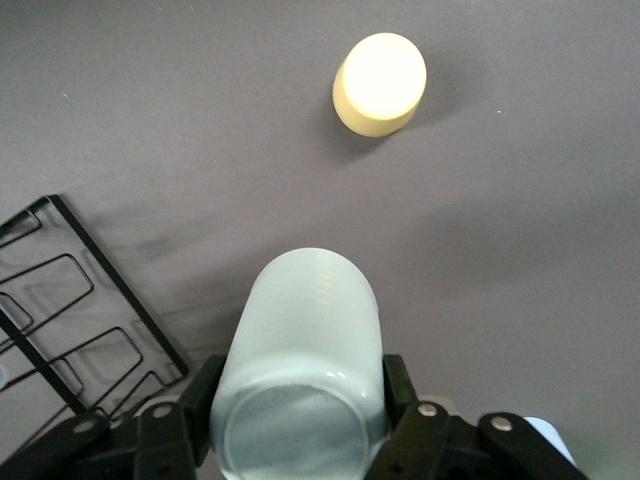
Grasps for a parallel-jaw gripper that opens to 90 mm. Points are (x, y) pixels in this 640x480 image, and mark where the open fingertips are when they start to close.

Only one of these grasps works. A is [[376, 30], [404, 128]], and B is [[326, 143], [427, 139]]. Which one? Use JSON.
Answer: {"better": "A", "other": "slips"}

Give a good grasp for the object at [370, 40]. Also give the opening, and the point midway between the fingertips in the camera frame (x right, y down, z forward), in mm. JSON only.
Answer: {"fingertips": [[335, 52], [416, 121]], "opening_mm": 80, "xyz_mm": [41, -116, 291]}

